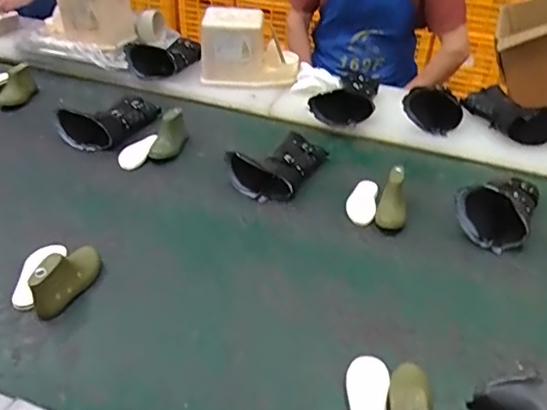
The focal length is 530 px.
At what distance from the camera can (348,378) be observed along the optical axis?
2.356 ft

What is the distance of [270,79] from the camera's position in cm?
134.2

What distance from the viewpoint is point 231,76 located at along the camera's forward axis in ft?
4.381

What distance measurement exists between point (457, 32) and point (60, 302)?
1.230 m

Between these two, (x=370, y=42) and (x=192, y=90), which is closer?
(x=192, y=90)

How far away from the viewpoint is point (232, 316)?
2.639 ft

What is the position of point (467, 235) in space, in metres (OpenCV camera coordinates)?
(0.356, 0.057, 0.964)

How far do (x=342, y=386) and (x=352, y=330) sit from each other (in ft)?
0.320

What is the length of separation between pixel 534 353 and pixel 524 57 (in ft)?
3.128

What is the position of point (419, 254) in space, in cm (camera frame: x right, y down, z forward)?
(25.8, 8.7, 93.0)

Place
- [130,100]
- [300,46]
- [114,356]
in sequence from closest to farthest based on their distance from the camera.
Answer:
[114,356] → [130,100] → [300,46]

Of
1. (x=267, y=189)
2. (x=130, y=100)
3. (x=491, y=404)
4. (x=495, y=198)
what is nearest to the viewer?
(x=491, y=404)

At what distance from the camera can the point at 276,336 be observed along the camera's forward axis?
2.558ft

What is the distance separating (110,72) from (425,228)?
2.921ft

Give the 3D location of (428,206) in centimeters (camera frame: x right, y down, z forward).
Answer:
(30.8, 0.2, 104.2)

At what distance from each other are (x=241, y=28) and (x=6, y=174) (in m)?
0.617

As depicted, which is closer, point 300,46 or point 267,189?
point 267,189

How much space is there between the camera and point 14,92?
1.285 meters

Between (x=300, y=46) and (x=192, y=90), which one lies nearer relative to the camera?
(x=192, y=90)

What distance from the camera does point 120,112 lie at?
47.23 inches

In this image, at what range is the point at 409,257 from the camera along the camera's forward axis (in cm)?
92.3

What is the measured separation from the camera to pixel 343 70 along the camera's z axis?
1589 mm

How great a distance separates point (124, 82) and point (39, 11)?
0.418m
